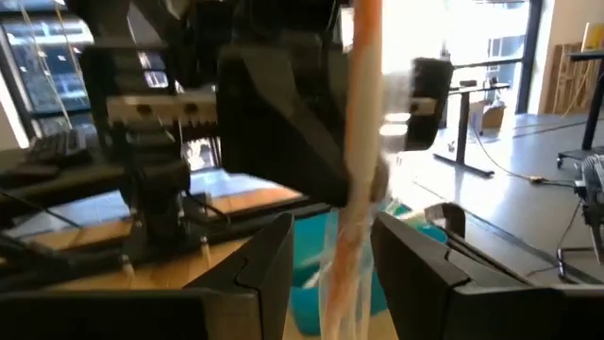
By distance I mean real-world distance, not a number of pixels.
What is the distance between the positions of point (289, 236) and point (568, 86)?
5.620 metres

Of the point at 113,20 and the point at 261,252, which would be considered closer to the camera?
the point at 261,252

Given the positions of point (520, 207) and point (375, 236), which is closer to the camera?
point (375, 236)

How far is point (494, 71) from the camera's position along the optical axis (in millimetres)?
4162

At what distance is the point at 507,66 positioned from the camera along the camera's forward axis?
13.811ft

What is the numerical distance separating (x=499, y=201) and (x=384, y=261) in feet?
8.423

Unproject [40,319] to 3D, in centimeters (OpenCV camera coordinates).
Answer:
(-3.1, 1.7, 3.5)

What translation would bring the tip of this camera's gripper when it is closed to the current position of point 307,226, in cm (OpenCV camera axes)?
(-1.2, 5.4, 28.1)

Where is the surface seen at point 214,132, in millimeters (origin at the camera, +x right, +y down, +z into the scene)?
(-47, -18, 153)

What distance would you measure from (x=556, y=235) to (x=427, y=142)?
214.2 cm

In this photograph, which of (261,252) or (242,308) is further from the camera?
(261,252)

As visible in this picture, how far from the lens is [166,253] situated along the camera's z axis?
1.476 ft

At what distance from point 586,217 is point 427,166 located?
5.447 feet

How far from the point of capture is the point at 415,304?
0.236ft

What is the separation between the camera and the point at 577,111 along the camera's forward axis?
4293 millimetres

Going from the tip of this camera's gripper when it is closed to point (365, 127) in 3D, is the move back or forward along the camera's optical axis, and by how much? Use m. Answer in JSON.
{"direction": "back", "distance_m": 0.024}

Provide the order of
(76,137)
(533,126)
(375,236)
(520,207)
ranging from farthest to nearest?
1. (533,126)
2. (520,207)
3. (76,137)
4. (375,236)

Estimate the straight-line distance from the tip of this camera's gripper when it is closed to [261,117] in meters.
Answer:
0.057

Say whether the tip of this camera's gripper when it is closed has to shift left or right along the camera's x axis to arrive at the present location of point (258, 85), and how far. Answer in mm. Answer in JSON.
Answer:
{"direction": "left", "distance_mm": 30}

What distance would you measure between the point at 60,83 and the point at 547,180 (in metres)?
4.351

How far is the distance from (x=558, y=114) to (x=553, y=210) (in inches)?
121.52

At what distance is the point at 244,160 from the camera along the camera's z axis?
142 millimetres

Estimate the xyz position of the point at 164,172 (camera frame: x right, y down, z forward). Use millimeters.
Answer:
(-199, 4, 423)

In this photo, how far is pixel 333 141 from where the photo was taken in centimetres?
10.2

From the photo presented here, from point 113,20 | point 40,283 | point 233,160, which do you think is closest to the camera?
point 233,160

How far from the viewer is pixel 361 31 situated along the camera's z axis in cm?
7.4

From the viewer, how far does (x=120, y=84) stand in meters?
0.136
